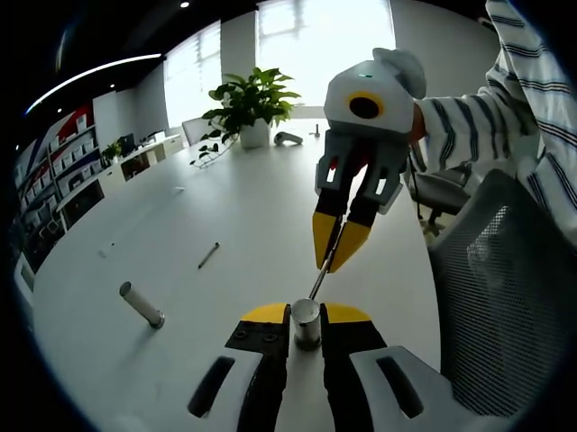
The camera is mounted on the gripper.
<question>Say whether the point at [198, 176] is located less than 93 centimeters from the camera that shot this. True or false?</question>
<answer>True</answer>
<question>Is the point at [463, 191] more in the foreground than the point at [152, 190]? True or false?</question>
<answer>False</answer>
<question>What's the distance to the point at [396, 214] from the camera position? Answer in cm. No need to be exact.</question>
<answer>32 centimeters</answer>
